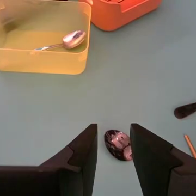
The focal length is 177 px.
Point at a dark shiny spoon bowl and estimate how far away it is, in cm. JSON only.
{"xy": [118, 145], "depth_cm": 25.4}
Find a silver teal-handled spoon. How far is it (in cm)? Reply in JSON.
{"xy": [64, 42], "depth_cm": 34.2}
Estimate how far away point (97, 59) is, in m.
0.347
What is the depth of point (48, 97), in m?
0.305
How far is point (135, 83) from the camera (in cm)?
32.4
